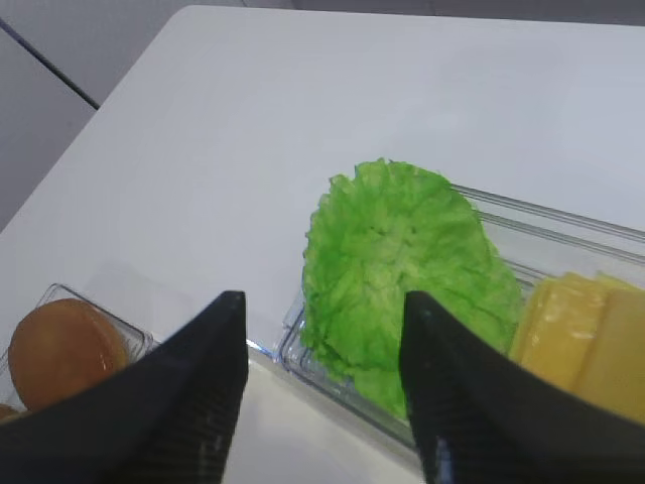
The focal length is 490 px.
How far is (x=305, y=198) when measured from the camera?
418mm

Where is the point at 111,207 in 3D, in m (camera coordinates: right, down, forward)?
(-0.226, -0.021, 0.523)

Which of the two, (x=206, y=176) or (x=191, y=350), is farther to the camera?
(x=206, y=176)

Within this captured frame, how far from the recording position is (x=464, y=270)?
0.283 m

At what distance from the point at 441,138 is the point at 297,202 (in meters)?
0.129

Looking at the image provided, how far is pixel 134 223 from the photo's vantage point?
0.495 meters

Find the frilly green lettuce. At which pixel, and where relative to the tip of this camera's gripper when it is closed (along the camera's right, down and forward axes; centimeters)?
(402, 262), offset (4.5, -0.4, 16.2)

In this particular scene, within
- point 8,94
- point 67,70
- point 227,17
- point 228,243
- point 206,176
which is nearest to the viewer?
point 228,243

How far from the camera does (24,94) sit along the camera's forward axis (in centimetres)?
86.3

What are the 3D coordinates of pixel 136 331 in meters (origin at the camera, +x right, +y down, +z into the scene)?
(-0.133, 0.074, 0.350)

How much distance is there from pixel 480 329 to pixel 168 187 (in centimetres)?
34.8

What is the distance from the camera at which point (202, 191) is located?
478 millimetres

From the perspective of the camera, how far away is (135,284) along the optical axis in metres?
0.450

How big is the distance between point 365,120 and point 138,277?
25.1cm

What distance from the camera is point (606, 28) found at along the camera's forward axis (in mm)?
378

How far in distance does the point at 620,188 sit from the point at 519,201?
6.8 centimetres

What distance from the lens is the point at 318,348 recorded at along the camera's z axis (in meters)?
0.271

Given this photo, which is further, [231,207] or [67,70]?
[67,70]
